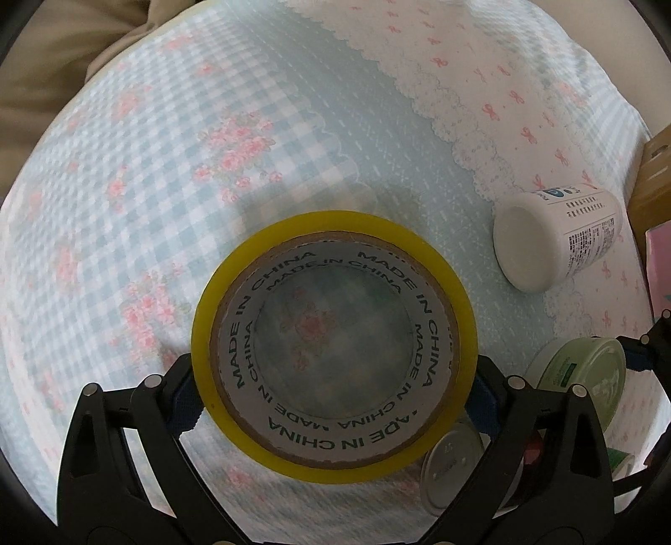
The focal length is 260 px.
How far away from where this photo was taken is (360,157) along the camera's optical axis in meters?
0.110

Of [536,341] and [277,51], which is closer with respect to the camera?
[536,341]

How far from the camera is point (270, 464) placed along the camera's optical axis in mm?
61

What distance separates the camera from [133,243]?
0.326 ft

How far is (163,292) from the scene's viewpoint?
95 millimetres

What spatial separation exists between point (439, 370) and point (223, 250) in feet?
0.311

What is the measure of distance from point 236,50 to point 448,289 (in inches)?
7.43

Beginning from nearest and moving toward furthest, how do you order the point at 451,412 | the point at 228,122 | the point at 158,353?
the point at 451,412 → the point at 158,353 → the point at 228,122

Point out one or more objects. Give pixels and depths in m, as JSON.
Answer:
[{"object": "yellow tape roll", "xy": [335, 348], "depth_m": 0.098}]

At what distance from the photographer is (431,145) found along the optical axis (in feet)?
0.370

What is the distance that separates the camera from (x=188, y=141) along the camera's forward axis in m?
0.109

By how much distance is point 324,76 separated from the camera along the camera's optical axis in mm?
120

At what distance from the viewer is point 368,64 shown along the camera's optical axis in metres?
0.123

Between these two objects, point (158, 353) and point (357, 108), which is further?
point (357, 108)

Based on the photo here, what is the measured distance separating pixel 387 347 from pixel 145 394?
9.2 centimetres

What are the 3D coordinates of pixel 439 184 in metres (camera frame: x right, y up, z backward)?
(0.047, 0.034, -0.108)

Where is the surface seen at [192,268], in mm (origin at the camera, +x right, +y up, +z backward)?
(-61, -4, -98)
